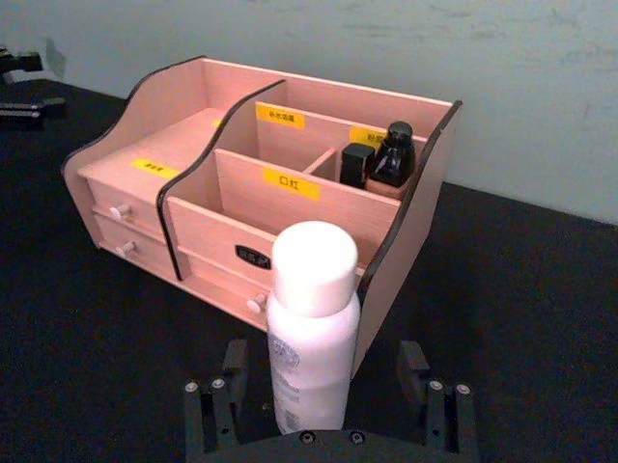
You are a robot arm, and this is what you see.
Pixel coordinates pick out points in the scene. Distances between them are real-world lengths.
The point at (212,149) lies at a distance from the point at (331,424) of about 219 mm.
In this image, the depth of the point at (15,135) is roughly 568 mm.
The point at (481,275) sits 347 mm from the camera.
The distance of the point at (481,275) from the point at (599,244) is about 143 mm.
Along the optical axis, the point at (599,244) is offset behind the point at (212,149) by 73 mm.
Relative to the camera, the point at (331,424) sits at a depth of 218 mm.
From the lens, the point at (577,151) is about 391 mm away.
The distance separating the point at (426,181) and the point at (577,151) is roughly 233 mm.
